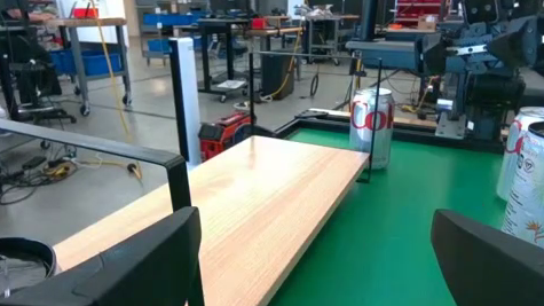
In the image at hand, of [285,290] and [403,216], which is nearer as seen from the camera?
[285,290]

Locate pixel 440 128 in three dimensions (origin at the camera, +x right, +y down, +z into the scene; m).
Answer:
(0.319, -0.045, 0.692)

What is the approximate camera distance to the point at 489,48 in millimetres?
456

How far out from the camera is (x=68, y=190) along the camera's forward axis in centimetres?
211.8

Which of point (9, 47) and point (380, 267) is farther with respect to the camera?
point (9, 47)

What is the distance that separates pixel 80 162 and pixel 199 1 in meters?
2.556

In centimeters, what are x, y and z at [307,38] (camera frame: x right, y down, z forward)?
(37.8, -120.8, 392.5)

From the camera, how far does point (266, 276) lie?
29.3 cm

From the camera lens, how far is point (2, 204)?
1.974 meters

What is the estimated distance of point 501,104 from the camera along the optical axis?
62.6 centimetres

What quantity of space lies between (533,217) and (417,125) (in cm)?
50.5

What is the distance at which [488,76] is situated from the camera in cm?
61.2

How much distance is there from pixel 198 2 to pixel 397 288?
4.425 metres

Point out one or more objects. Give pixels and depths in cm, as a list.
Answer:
- board (247, 213): 38.3 cm

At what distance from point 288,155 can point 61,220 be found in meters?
1.677

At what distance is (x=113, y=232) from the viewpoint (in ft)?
1.166

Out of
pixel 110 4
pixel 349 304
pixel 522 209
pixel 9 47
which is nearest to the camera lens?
pixel 522 209

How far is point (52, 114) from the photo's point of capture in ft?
10.448
